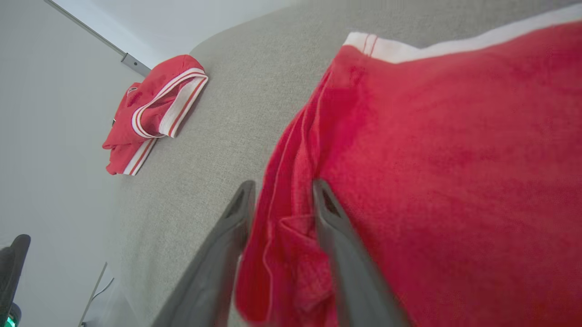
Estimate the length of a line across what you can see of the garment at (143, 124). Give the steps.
Real size ≈ 22.4 cm
Endpoints: (115, 174), (184, 55)
Apparent size = √((184 - 115)² + (174 - 55)²) = 138 px
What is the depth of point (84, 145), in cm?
83.1
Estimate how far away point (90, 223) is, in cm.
87.8
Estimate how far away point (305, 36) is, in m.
0.232
